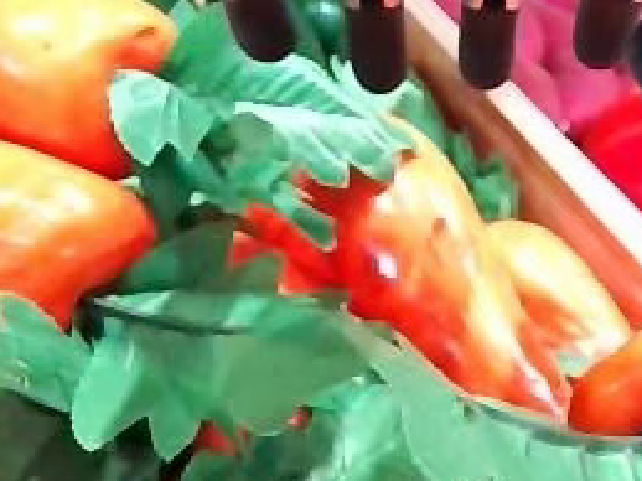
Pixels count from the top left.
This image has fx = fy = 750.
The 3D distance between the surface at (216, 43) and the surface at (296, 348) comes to four inches.
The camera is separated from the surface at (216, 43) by eight inches.
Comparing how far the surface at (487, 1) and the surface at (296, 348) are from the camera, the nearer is the surface at (296, 348).
